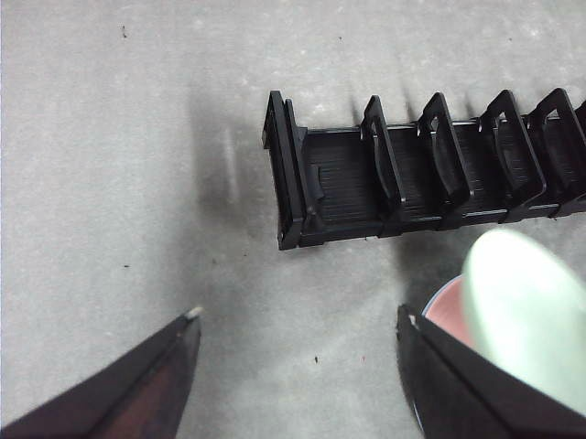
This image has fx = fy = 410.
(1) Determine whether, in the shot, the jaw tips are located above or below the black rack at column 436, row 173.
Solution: below
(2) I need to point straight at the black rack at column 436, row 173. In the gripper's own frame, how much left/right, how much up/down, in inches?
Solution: 5.3 in to the right, 1.2 in down
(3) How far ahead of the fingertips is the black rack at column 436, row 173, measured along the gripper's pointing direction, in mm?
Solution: 297 mm
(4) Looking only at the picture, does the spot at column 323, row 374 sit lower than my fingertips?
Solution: yes
